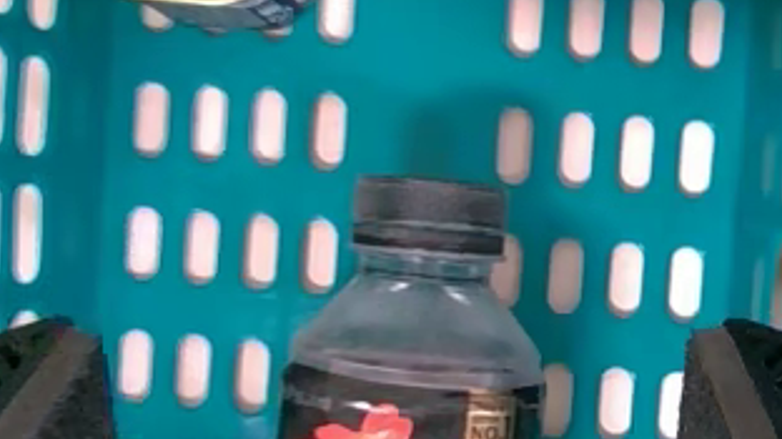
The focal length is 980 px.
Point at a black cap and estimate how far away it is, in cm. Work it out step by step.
Location: (399, 211)
Endpoints: (355, 209), (503, 222)
Apparent size = sqrt((503 - 355)^2 + (222 - 209)^2) = 149 px
Real size: about 3.7 cm
Depth = focal length * real size / apparent size = 980 * 3.7 / 149 = 24.3 cm
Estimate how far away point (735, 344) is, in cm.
11.5
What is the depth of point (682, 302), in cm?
29.4
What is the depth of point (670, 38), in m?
0.290
